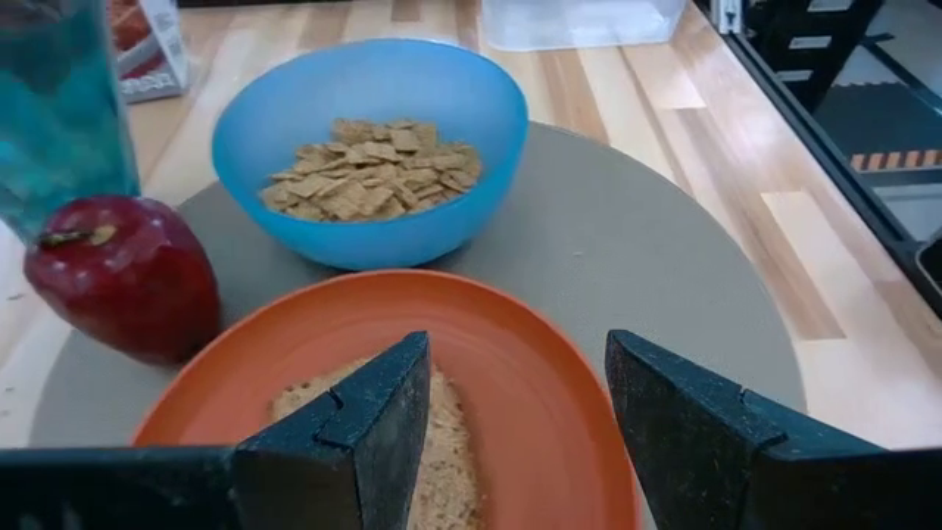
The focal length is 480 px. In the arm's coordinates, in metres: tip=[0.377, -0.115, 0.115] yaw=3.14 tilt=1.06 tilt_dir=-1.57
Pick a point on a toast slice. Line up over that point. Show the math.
Toast slice: pixel (440, 457)
Going straight down, the gripper lands at: (501, 494)
Error right in the picture: about -0.025 m
Error up in the picture: about 0.011 m
Picture right, in the arm's axes = (cos(yaw), sin(yaw)) = (cos(3.14), sin(3.14)) = (-1.000, 0.002)
Picture up, in the arm's axes = (-sin(yaw), cos(yaw)) = (-0.002, -1.000)
Move = error right * picture right + error up * picture up = -0.025 * (-1.000, 0.002) + 0.011 * (-0.002, -1.000) = (0.025, -0.011) m
Goal = tip + move = (0.377, -0.115) + (0.025, -0.011) = (0.402, -0.126) m
Distance to move = sqrt(0.025^2 + (-0.011)^2) = 0.027 m
Lined up to begin with (within 0.02 m)? 0.027 >= 0.02, so no
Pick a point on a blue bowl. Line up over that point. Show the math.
Blue bowl: pixel (368, 147)
Going straight down, the gripper lands at: (501, 494)
Error right in the picture: about -0.077 m
Error up in the picture: about 0.195 m
Picture right, in the arm's axes = (cos(yaw), sin(yaw)) = (cos(3.14), sin(3.14)) = (-1.000, 0.002)
Picture up, in the arm's axes = (-sin(yaw), cos(yaw)) = (-0.002, -1.000)
Move = error right * picture right + error up * picture up = -0.077 * (-1.000, 0.002) + 0.195 * (-0.002, -1.000) = (0.077, -0.195) m
Goal = tip + move = (0.377, -0.115) + (0.077, -0.195) = (0.454, -0.310) m
Distance to move = sqrt(0.077^2 + (-0.195)^2) = 0.210 m
Lined up to begin with (within 0.02 m)? 0.210 >= 0.02, so no
